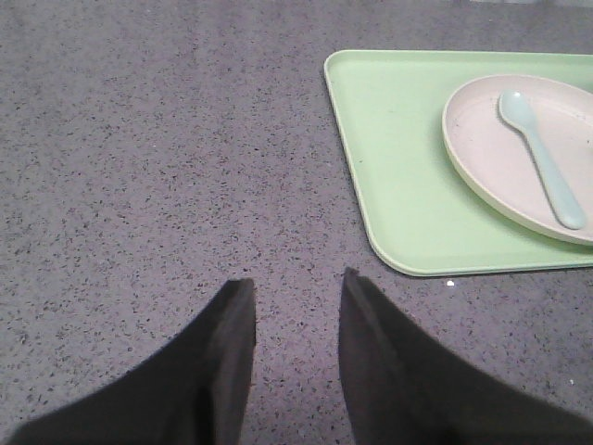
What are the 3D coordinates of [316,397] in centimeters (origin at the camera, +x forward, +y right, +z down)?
(26.4, 1.1, 11.3)

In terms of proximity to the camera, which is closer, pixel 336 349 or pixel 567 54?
pixel 336 349

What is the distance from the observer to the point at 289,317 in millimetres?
292

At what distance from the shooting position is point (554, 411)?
2.46 inches

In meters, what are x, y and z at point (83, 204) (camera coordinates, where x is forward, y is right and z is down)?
(0.332, -0.155, 0.002)

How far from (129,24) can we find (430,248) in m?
0.382

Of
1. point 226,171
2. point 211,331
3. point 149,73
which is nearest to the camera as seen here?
point 211,331

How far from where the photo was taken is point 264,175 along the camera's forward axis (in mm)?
367

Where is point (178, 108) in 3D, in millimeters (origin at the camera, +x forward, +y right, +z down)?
(408, -106, -84)

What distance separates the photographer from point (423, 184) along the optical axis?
0.377m

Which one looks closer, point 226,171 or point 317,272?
point 317,272

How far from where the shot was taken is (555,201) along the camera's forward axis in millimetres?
366

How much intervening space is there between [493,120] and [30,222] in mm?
397

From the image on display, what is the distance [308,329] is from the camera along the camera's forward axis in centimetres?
28.8

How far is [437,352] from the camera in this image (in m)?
0.079

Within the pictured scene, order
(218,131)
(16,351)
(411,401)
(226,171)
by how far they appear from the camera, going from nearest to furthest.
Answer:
(411,401) < (16,351) < (226,171) < (218,131)

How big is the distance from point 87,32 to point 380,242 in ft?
1.194

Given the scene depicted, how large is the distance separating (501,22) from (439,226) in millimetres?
357

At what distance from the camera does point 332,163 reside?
38.4 centimetres

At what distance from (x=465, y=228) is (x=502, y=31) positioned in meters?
0.329

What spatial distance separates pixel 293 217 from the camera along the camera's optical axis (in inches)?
13.54

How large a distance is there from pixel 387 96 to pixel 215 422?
1.343 ft

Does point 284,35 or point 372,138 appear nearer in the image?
point 372,138
